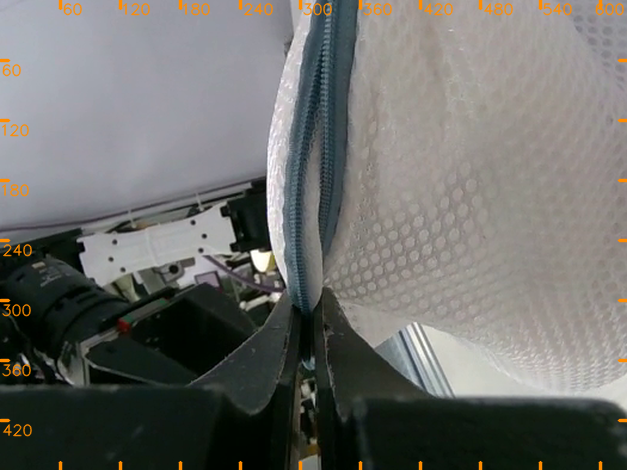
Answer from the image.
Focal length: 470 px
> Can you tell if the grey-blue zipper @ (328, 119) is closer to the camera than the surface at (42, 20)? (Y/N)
Y
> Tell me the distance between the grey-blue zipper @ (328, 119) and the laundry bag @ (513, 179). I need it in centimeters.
approx. 5.4 centimetres
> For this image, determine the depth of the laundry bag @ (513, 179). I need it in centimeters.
approx. 12.4 centimetres
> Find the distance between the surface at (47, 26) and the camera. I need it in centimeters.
approx. 64.3 centimetres
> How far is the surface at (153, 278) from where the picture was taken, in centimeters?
approx. 100.5 centimetres
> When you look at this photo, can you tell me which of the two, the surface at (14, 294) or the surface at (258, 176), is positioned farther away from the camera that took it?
the surface at (258, 176)
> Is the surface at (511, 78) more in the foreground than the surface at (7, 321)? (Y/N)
Y
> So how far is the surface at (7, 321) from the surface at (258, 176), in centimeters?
approx. 75.1 centimetres
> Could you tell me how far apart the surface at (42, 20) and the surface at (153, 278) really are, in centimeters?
approx. 53.5 centimetres
